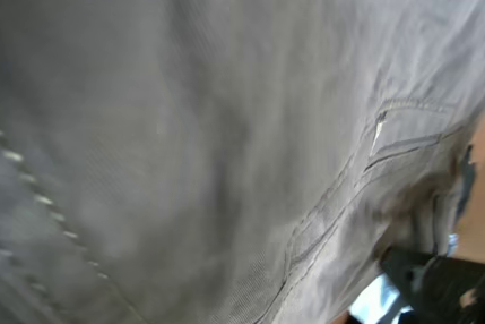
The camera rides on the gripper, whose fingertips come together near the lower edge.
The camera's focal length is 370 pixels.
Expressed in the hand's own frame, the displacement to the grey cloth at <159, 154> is 1.7 cm to the left, 4.0 cm up and 1.7 cm forward.
